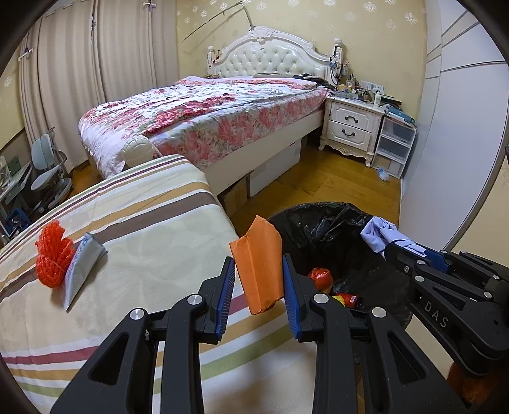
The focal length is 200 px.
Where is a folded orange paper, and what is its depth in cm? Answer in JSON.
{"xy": [259, 264], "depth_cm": 10.6}
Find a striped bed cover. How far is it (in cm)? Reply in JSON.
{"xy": [143, 223], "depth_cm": 20.9}
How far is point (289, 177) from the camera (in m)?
1.401
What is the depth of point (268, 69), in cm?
181.1
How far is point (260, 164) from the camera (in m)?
1.067
